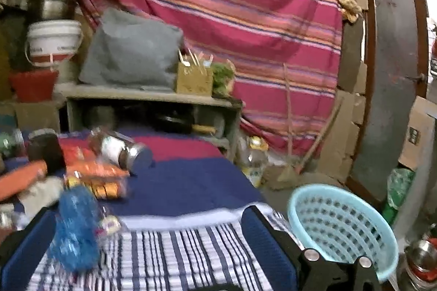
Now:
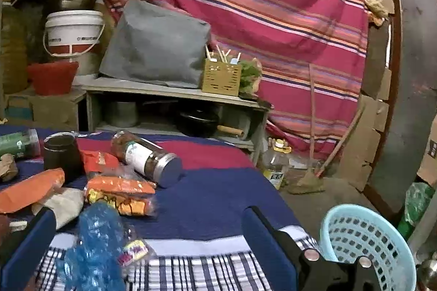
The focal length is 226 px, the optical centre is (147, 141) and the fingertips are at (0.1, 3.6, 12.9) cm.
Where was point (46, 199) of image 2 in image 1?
[31, 186]
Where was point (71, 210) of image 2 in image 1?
[52, 194]
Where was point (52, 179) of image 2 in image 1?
[36, 169]
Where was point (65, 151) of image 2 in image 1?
[47, 145]
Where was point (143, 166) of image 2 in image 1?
[117, 157]
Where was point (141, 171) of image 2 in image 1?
[115, 162]
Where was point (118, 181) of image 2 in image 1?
[94, 168]
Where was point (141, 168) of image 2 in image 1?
[116, 159]
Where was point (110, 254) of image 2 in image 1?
[85, 225]
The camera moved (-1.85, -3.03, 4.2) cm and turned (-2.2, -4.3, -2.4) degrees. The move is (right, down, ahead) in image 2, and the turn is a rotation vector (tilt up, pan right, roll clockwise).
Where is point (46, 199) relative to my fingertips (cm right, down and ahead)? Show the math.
Same point in image 1: (31, 186)
Lens distortion: large, but it has little effect on this depth
Corrected for the turn = (31, 186) rotated by (2.2, 4.3, 2.4) degrees = (51, 171)
Parallax in y = 171 - 199 = -28 px
Pixels from centre = 171 - 141 = 30 px
Depth = (focal length * move down - pixels from centre * move ahead) / parallax = (226 * (-3.03) - 30 * 4.2) / (-28) = (-684.78 - 126) / (-28) = -810.78 / (-28) = 29.0 cm
Right of the camera: about -14.3 cm
Down from the camera: about 8.2 cm
From the fingertips = (right, down, depth) - fingertips = (-14.3, 8.2, 29.0) - (0.1, 3.6, 12.9) = (-14.4, 4.6, 16.1) cm
Between the fingers? no
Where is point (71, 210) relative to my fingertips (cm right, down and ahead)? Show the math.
Same point in image 1: (52, 194)
Lens distortion: large, but it has little effect on this depth
Corrected for the turn = (52, 194) rotated by (2.2, 4.3, 2.4) degrees = (70, 180)
Parallax in y = 180 - 210 = -30 px
Pixels from centre = 180 - 141 = 39 px
Depth = (focal length * move down - pixels from centre * move ahead) / parallax = (226 * (-3.03) - 39 * 4.2) / (-30) = (-684.78 - 163.8) / (-30) = -848.58 / (-30) = 28.3 cm
Right of the camera: about -10.3 cm
Down from the camera: about 9.3 cm
From the fingertips = (right, down, depth) - fingertips = (-10.3, 9.3, 28.3) - (0.1, 3.6, 12.9) = (-10.4, 5.7, 15.4) cm
Between the fingers? no
